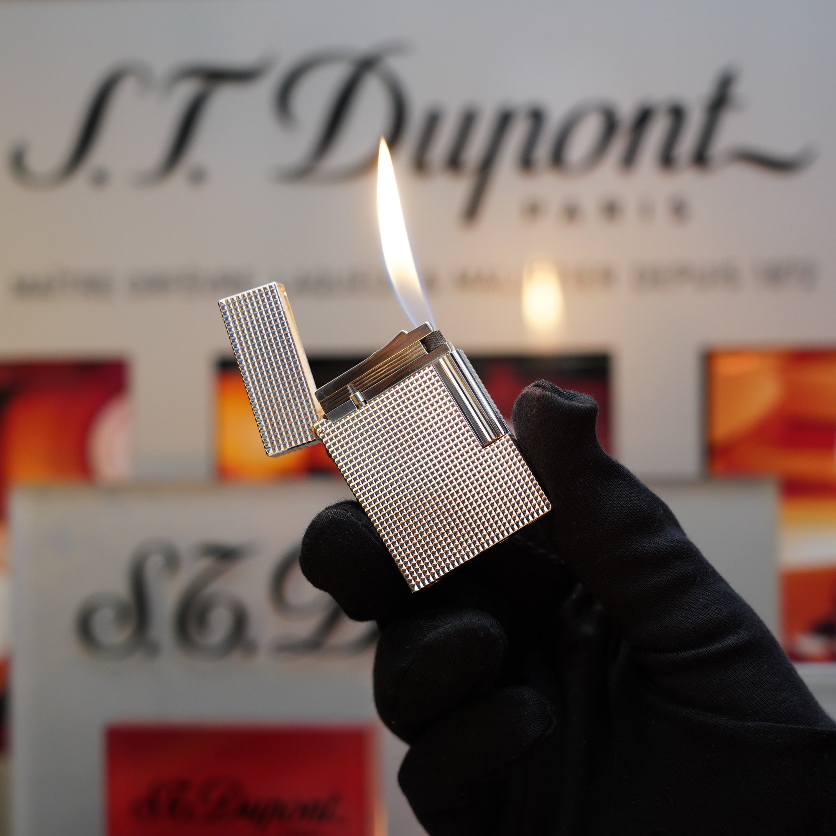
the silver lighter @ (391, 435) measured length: 0.08 metres.
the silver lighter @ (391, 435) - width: 0.04 metres.
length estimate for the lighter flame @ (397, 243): 0.04 metres.
